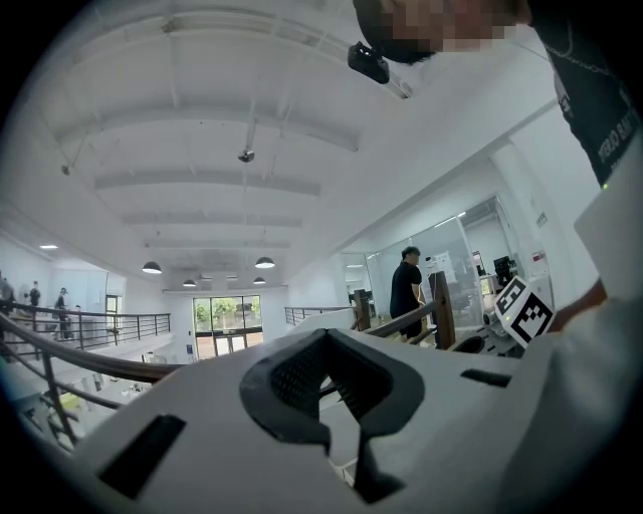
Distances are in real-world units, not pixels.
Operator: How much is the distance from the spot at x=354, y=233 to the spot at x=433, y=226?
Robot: about 2.19 m
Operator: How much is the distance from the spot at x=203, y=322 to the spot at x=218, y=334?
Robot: about 1.02 m
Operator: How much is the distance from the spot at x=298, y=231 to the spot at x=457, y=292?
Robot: about 4.93 m
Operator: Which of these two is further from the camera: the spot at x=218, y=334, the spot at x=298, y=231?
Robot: the spot at x=218, y=334
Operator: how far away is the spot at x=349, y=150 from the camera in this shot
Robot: about 2.34 m
